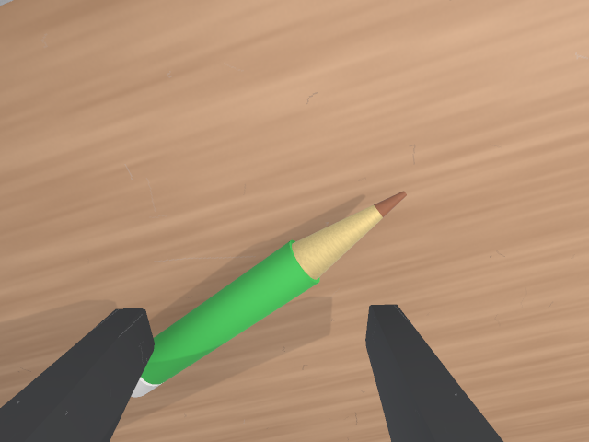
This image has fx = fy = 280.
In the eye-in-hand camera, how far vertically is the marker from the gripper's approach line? Up 0.5 inches
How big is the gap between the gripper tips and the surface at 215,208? About 1.3 inches
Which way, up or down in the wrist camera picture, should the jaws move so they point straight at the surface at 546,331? Down
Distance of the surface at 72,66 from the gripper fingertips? About 3.0 inches
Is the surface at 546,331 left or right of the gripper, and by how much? Right 3.7 inches
